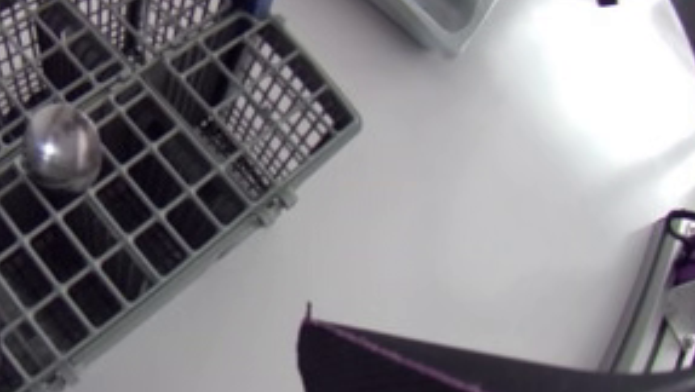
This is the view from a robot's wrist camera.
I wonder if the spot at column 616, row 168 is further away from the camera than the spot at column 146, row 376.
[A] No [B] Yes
B

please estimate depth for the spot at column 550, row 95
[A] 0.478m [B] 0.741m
A

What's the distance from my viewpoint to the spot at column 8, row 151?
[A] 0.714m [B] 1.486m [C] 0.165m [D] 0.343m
C

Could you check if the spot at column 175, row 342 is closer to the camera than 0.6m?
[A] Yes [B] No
A

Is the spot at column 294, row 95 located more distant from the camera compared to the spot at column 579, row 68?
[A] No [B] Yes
A

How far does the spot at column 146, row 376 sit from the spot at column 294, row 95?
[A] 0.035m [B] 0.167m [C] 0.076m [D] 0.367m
B

